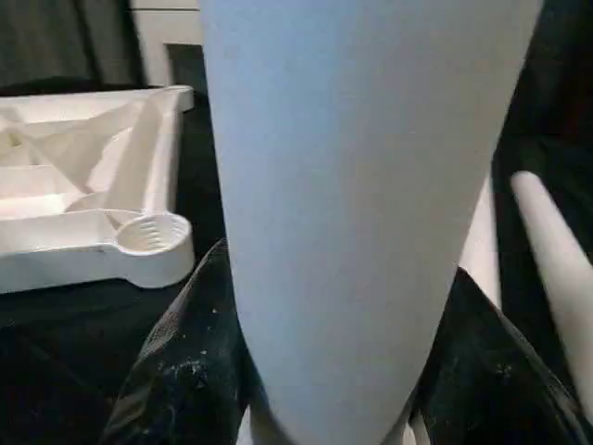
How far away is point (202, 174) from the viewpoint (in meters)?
0.426

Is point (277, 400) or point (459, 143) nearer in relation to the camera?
point (459, 143)

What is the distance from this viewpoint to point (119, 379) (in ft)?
0.656

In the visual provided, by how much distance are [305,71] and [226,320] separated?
0.147ft

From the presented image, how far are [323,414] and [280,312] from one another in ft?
0.083

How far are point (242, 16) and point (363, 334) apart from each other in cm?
4.9

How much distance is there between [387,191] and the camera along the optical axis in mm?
48

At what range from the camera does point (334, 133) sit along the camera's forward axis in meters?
0.045

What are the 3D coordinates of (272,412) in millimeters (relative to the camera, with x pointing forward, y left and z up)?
(75, 5, -38)

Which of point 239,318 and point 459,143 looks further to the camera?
point 239,318

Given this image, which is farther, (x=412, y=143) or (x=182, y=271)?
(x=182, y=271)

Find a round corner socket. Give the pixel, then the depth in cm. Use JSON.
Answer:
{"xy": [149, 236], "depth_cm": 28.0}

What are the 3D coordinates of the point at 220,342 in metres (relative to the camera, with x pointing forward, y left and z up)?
(0.062, 0.013, -0.020)

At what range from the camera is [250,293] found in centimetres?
6.3

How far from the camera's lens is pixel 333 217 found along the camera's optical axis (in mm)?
50

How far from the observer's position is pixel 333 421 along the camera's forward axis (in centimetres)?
7.1

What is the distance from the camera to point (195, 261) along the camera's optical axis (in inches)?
11.48
